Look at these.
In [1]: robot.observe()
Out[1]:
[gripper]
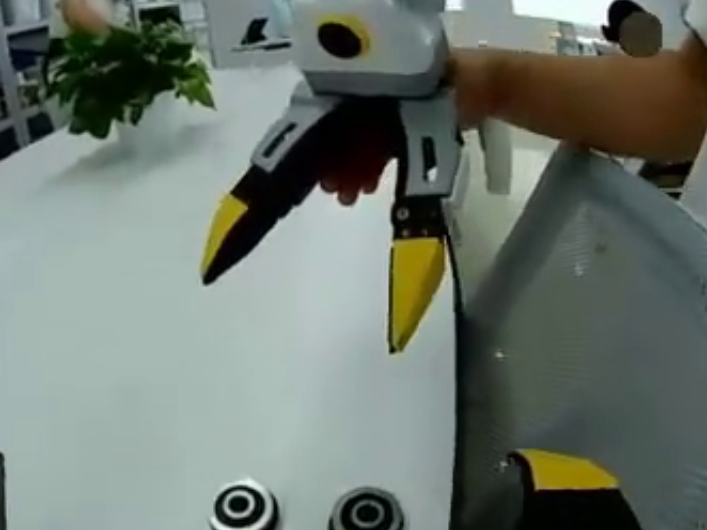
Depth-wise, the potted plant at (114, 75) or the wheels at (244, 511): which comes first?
the wheels
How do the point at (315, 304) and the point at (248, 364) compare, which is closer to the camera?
the point at (248, 364)
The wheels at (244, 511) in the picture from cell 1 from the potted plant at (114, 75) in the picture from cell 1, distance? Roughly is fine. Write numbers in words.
eighty-three centimetres
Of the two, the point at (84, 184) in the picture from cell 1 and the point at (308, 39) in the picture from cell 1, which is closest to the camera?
the point at (308, 39) in the picture from cell 1
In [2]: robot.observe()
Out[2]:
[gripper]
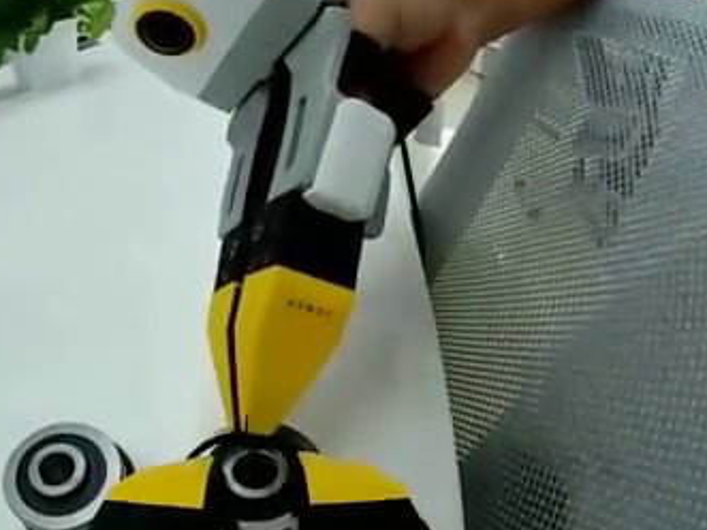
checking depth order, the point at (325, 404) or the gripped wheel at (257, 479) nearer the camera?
the gripped wheel at (257, 479)
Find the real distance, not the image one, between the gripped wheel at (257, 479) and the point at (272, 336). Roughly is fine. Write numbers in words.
five centimetres
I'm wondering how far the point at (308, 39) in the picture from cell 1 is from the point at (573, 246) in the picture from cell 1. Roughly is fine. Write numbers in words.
twenty-three centimetres
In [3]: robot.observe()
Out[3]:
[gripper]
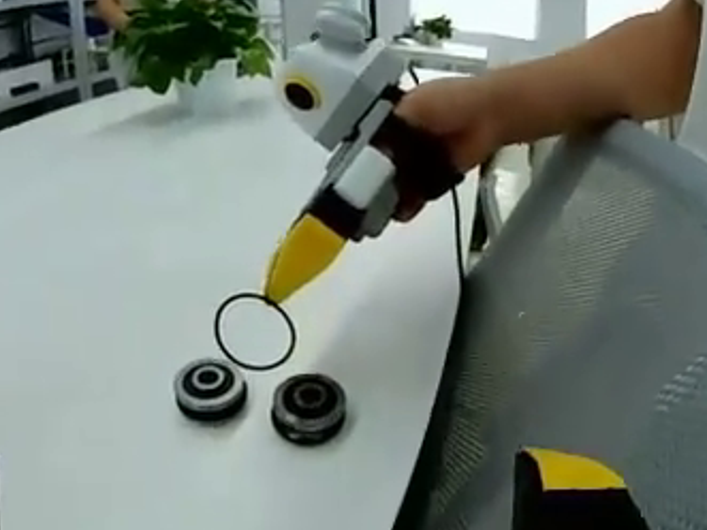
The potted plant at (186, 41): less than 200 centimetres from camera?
yes
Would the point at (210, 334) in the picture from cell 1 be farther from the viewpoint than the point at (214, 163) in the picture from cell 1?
no
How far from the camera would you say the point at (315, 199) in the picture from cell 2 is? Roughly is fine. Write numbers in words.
twelve centimetres
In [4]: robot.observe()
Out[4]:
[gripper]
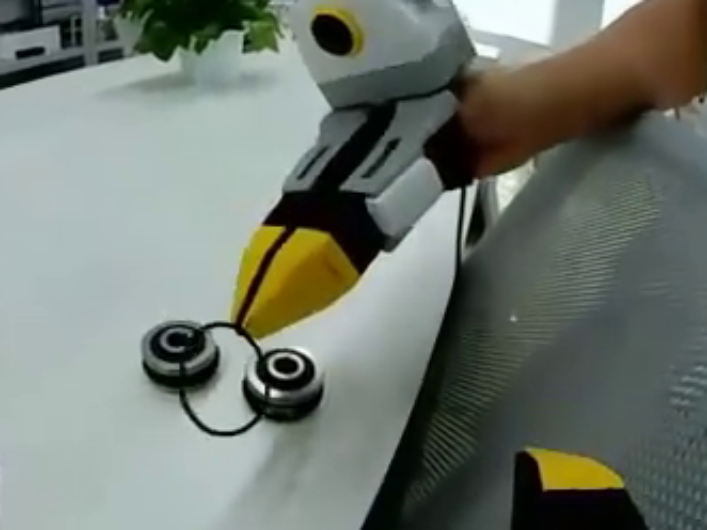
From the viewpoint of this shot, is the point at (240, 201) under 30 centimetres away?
no
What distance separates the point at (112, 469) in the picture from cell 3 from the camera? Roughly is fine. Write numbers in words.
twenty-one centimetres
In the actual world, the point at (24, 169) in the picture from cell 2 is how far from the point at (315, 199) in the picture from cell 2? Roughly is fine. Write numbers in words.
thirty-seven centimetres
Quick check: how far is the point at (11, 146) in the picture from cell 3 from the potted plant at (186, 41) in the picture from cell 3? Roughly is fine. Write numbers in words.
forty-eight centimetres
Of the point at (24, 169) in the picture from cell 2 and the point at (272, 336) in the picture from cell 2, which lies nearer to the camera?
the point at (272, 336) in the picture from cell 2
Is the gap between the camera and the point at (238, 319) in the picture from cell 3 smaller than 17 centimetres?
no
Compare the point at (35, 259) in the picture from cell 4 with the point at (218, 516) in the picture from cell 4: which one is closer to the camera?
the point at (218, 516) in the picture from cell 4
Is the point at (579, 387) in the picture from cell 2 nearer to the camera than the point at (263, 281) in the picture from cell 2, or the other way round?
the point at (263, 281) in the picture from cell 2
